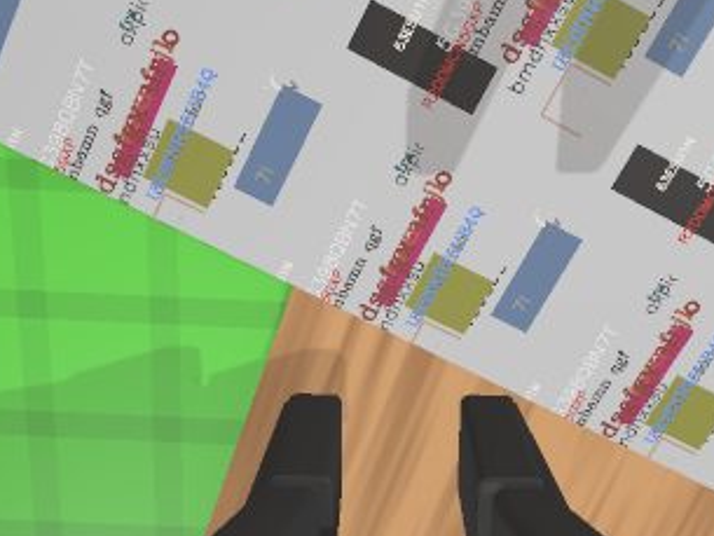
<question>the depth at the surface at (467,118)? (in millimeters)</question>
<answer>The surface at (467,118) sits about 162 millimeters away.</answer>
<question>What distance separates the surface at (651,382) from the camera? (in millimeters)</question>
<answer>Approximately 181 millimeters.</answer>
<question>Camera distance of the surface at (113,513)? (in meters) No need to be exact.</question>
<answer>The depth is 0.20 meters.</answer>
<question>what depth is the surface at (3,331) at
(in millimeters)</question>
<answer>Its depth is about 182 millimeters.</answer>
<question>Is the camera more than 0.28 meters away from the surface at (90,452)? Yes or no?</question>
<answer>No</answer>
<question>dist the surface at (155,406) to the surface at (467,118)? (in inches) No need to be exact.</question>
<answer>I'd say 4 inches.</answer>
